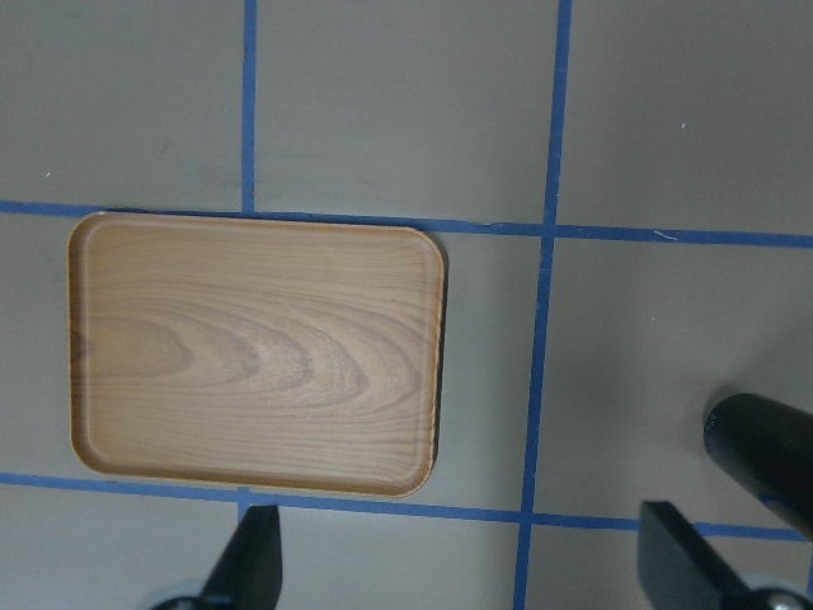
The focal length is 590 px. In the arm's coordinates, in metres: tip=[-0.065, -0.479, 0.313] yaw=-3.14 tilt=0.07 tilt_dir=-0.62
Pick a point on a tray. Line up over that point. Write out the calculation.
Tray: pixel (258, 352)
Going straight down, the gripper lands at: (450, 347)
Offset right in the image ≈ -0.161 m
Offset up in the image ≈ -0.003 m
Image right, in the arm's axes = (cos(yaw), sin(yaw)) = (cos(-3.14), sin(-3.14)) = (-1.000, -0.002)
Image up, in the arm's axes = (-sin(yaw), cos(yaw)) = (0.002, -1.000)
Move = offset right * image right + offset up * image up = -0.161 * (-1.000, -0.002) + (-0.003) * (0.002, -1.000) = (0.161, 0.003) m
New position = tip + move = (-0.065, -0.479) + (0.161, 0.003) = (0.096, -0.476) m
Length of the move = sqrt(0.161^2 + 0.003^2) = 0.161 m
Lined up before moving (within 0.02 m)? 0.161 >= 0.02, so no
